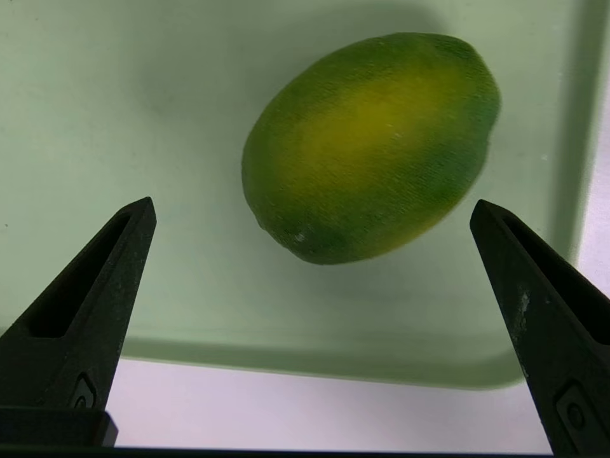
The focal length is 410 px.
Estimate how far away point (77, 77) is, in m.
0.188
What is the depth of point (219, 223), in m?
0.202
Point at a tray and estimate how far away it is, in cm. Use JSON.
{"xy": [59, 109], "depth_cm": 19.8}
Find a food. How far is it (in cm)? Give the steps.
Pixel: (364, 156)
Edges: (258, 221), (487, 68)
Apparent span = √((487 - 258)² + (221 - 68)²) = 275 px
Actual span ≈ 7.8 cm
Distance = focal length × actual span / apparent span = 410 × 7.8 / 275 = 11.6 cm
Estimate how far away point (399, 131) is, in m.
0.105
